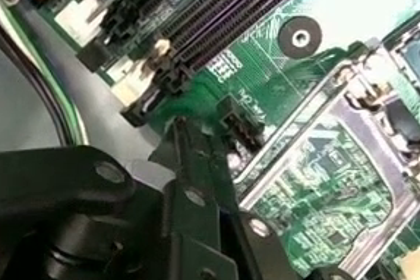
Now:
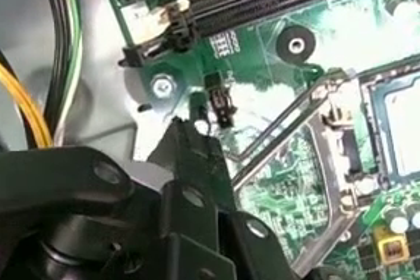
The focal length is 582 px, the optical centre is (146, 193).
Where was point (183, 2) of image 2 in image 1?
[162, 44]
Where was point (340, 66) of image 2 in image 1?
[358, 41]
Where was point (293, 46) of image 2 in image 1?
[297, 40]
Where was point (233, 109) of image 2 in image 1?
[258, 127]
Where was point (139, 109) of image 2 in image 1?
hidden
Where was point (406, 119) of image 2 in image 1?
out of view
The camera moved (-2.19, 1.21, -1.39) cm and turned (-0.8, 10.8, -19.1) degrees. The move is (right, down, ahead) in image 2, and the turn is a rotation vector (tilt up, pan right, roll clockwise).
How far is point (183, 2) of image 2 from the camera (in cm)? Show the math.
Same point in image 1: (162, 44)
Lens distortion: small
With the camera's turn undone = (162, 44) rotated by (0.8, -10.8, 19.1) degrees = (103, 30)
Parallax in x = 103 − 183 = -80 px
Pixels from centre = 103 − 146 = -43 px
Depth = (focal length × move right − pixels from centre × move ahead) ÷ parallax = (582 × (-2.19) − (-43) × (-1.39)) ÷ (-80) = (-1274.58 − 59.77) ÷ (-80) = -1334.35 ÷ (-80) = 16.7 cm
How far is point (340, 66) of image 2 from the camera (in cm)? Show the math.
Same point in image 1: (358, 41)
Lens distortion: small
With the camera's turn undone = (358, 41) rotated by (0.8, -10.8, 19.1) degrees = (279, 97)
Parallax in x = 279 − 340 = -61 px
Pixels from centre = 279 − 146 = 133 px
Depth = (focal length × move right − pixels from centre × move ahead) ÷ parallax = (582 × (-2.19) − 133 × (-1.39)) ÷ (-61) = (-1274.58 − (-184.87)) ÷ (-61) = -1089.71 ÷ (-61) = 17.9 cm
